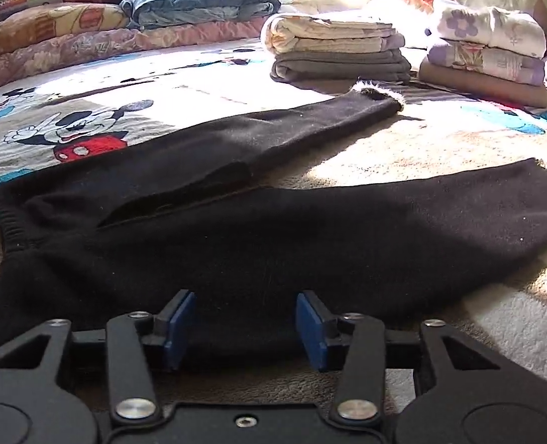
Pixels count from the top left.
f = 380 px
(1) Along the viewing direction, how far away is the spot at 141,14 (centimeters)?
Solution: 114.1 centimeters or so.
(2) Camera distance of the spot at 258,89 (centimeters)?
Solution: About 55.1 centimeters.
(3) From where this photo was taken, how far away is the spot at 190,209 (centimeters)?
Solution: I'd estimate 23.8 centimeters.
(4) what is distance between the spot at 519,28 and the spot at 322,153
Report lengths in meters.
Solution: 0.470 meters or so.
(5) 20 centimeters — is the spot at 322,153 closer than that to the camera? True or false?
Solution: false
